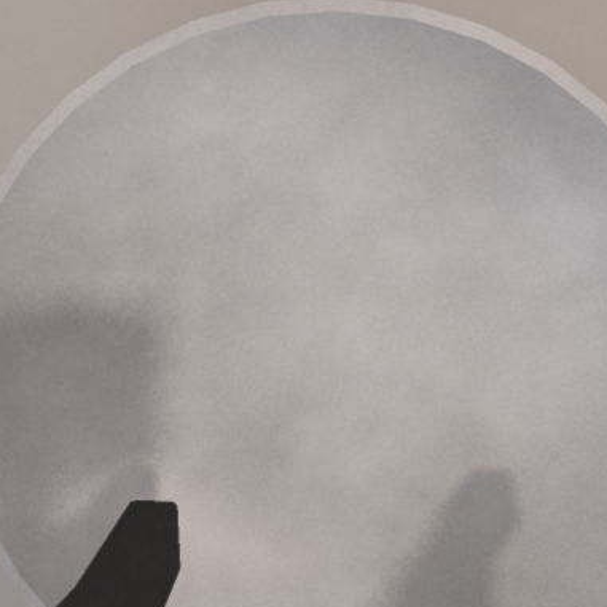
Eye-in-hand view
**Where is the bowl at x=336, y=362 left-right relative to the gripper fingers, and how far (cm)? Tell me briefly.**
Estimate: 1.3 cm to the left.

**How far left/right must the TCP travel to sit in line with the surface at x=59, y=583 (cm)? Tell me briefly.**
8.5 cm to the left or so.

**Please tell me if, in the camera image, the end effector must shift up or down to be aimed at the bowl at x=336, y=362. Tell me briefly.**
Shift up, then it points at the bowl at x=336, y=362.

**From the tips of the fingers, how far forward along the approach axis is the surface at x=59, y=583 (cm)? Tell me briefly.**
That'd be 3.5 cm.

